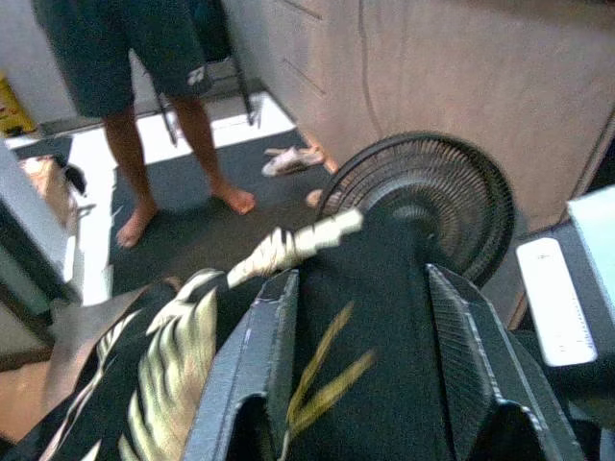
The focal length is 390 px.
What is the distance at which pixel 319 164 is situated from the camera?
55.74 inches

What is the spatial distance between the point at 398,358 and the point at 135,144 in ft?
3.876

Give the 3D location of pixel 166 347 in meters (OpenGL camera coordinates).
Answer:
(-0.042, -0.034, -0.116)

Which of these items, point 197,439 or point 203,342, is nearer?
point 197,439

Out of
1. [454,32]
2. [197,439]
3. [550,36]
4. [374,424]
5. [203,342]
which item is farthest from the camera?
[454,32]

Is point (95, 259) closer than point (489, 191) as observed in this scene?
No

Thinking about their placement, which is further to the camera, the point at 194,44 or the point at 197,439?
the point at 194,44

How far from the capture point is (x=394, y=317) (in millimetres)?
103

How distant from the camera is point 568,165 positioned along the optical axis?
23.44 inches

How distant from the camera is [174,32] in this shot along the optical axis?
972mm

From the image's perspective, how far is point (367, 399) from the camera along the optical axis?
95mm

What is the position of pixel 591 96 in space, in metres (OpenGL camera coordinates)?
(0.380, 0.181, -0.533)

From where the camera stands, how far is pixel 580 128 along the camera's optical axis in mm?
559

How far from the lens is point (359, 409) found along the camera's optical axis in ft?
0.310

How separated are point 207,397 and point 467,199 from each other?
614 mm

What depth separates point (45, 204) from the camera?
1043mm

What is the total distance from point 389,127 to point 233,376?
992 millimetres

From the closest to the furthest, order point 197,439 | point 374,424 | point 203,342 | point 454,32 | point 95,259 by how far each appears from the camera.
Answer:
point 197,439, point 374,424, point 203,342, point 454,32, point 95,259

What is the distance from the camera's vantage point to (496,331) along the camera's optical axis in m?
0.080

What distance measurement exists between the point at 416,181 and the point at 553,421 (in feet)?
1.848

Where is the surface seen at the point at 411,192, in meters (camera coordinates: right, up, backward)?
(0.155, 0.058, -0.607)

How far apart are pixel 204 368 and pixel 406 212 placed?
1.781 ft

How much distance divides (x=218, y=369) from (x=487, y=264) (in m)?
0.675
